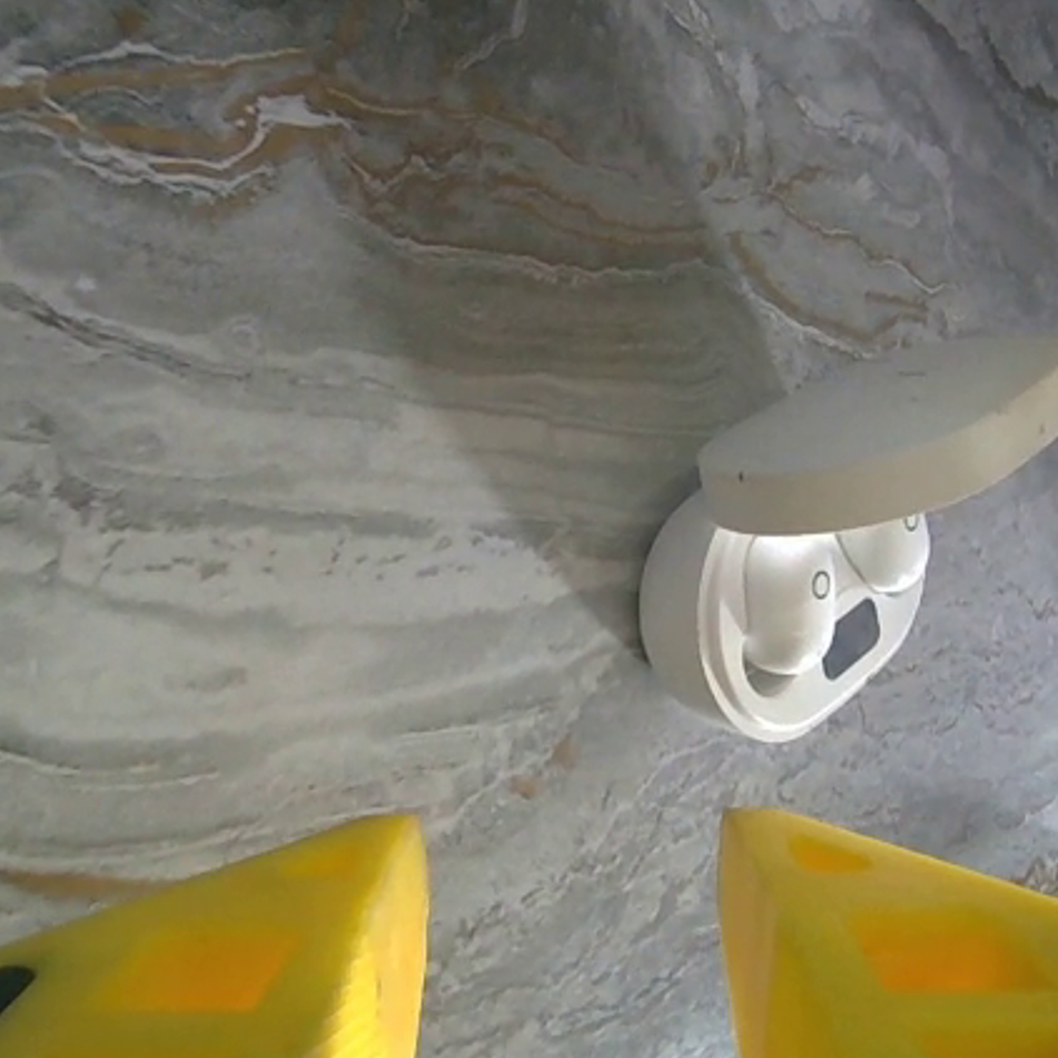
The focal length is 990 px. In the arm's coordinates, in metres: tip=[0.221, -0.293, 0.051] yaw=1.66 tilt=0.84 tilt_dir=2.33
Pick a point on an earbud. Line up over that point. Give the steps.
Earbud: at (888, 555)
Where the gripper would land: (371, 787)
Gap right in the picture ≈ 0.078 m
Gap up in the picture ≈ 0.027 m
Picture right, in the arm's axes = (cos(yaw), sin(yaw)) = (cos(1.66), sin(1.66)) = (-0.089, 0.996)
Picture up, in the arm's axes = (-sin(yaw), cos(yaw)) = (-0.996, -0.089)
Move = gap right · picture right + gap up · picture up = 0.078 · (-0.089, 0.996) + 0.027 · (-0.996, -0.089) = (-0.034, 0.075) m
Target = tip + move = (0.221, -0.293) + (-0.034, 0.075) = (0.187, -0.218) m
Length of the move = √((-0.034)² + 0.075²) = 0.082 m
Already lined up (within 0.02 m)? 0.082 ≥ 0.02, so no
